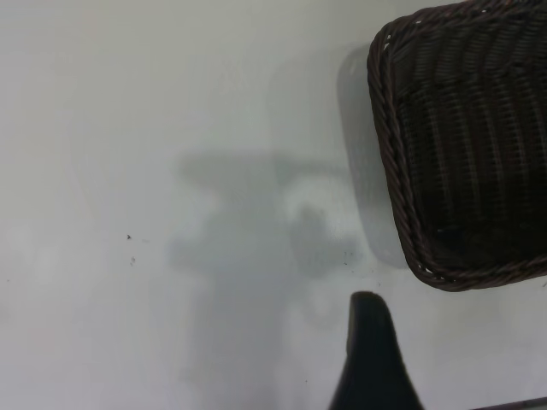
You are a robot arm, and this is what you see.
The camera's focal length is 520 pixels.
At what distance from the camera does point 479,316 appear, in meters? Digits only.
0.114
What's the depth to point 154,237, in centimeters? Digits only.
46.8
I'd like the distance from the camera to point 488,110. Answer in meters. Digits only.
0.458
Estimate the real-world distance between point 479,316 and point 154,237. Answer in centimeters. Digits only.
38.6
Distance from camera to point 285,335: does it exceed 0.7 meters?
No.
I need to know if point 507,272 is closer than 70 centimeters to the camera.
Yes.
